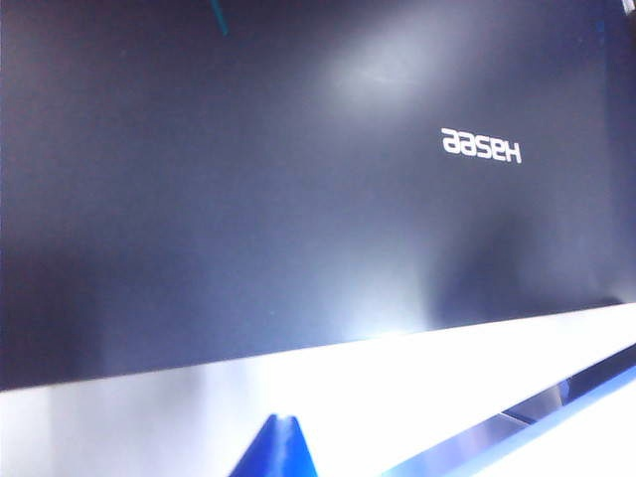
[request] Which direction, left or right, aligns the end effector with the lid at pixel [247, 198]? Format: JSON
[reply] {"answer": "left"}
[request] How much higher or lower than the tool line is the lid at pixel [247, 198], as seen by the wrist camera, in cm? Format: JSON Use signs: + is up.
[reply] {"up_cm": 2.8}
[request] Along the approach axis only, how far from the fingertips to the lid at pixel [247, 198], in cm? Format: JSON
[reply] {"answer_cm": 5.2}
